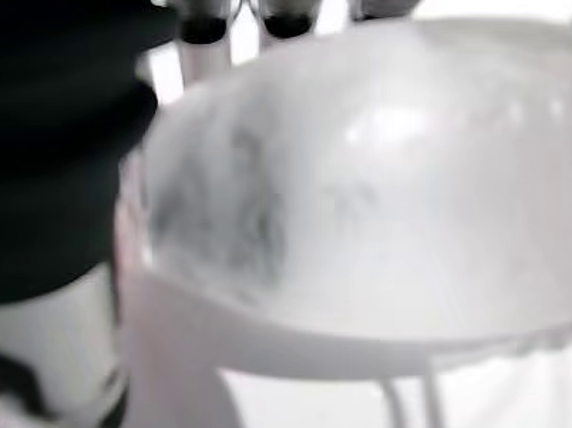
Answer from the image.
the point at (54, 344) distance from lens (inches): 3
the point at (91, 356) depth value (inches): 3
viewer distance to the point at (3, 91) (inches): 2
the point at (76, 266) depth estimate (inches): 3
the point at (104, 381) depth estimate (inches): 4
the point at (59, 364) distance from viewpoint (inches): 3
